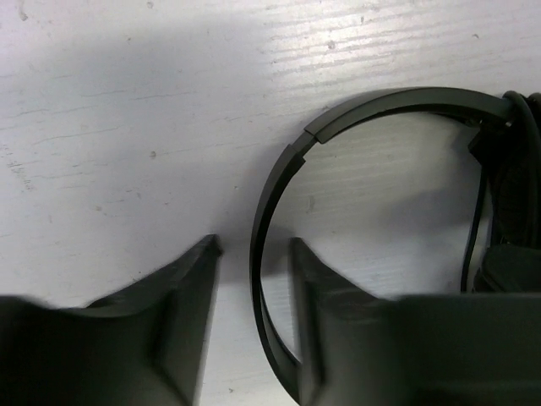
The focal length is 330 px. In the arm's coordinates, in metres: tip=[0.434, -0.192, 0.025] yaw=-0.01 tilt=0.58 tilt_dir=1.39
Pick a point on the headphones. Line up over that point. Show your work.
Headphones: at (505, 145)
Where the gripper would land: (252, 243)
Gap right in the picture ≈ 0.100 m
Gap up in the picture ≈ 0.045 m
Picture right, in the arm's axes = (cos(yaw), sin(yaw)) = (cos(-0.01), sin(-0.01)) = (1.000, -0.010)
Picture up, in the arm's axes = (-sin(yaw), cos(yaw)) = (0.010, 1.000)
Move = gap right × picture right + gap up × picture up = 0.100 × (1.000, -0.010) + 0.045 × (0.010, 1.000) = (0.100, 0.044) m
New position = tip + move = (0.434, -0.192) + (0.100, 0.044) = (0.534, -0.148) m
Distance to move = √(0.100² + 0.044²) = 0.109 m
Lined up before the move (within 0.02 m)? 0.109 ≥ 0.02, so no
